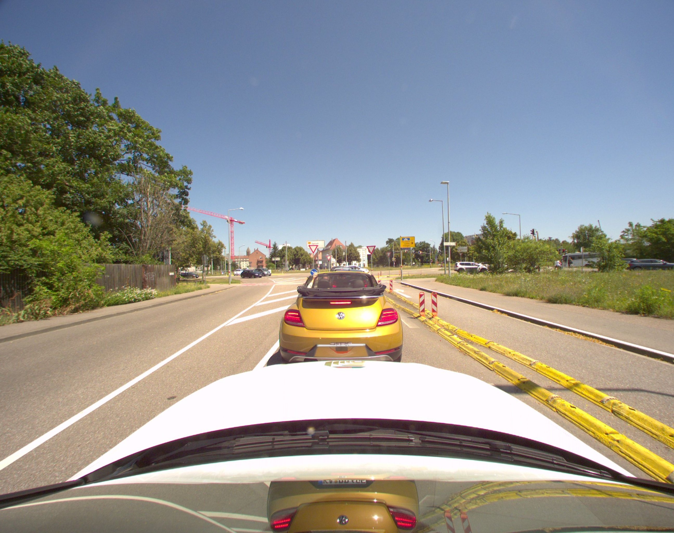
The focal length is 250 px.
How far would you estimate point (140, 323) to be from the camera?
815 centimetres

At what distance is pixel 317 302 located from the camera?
3.57 metres

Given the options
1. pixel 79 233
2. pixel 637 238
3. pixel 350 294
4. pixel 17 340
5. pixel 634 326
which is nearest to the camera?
pixel 350 294

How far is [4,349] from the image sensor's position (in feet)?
18.4

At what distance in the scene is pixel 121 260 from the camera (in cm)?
1634

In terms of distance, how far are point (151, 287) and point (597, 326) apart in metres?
20.6

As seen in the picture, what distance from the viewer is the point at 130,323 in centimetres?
816

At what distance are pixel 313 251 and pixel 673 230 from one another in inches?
2370

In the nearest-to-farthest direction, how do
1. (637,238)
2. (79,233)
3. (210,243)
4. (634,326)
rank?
1. (634,326)
2. (79,233)
3. (210,243)
4. (637,238)

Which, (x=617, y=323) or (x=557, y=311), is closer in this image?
(x=617, y=323)

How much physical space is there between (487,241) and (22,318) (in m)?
29.7

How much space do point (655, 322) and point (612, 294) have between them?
4372mm

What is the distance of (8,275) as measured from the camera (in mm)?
8573

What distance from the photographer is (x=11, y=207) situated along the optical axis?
427 inches

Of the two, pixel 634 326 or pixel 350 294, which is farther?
pixel 634 326

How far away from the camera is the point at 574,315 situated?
21.7 ft

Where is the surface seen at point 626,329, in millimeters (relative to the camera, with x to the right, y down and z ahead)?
(5863, 1309, 5197)

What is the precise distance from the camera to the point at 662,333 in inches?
190

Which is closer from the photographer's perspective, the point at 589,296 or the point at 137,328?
the point at 137,328

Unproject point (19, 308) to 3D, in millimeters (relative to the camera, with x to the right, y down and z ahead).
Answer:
(-10906, 1441, 8544)

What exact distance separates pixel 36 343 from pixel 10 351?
0.68 meters

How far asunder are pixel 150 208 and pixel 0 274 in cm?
1055

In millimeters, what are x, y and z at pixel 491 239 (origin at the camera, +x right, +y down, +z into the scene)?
(13832, -2366, 23238)
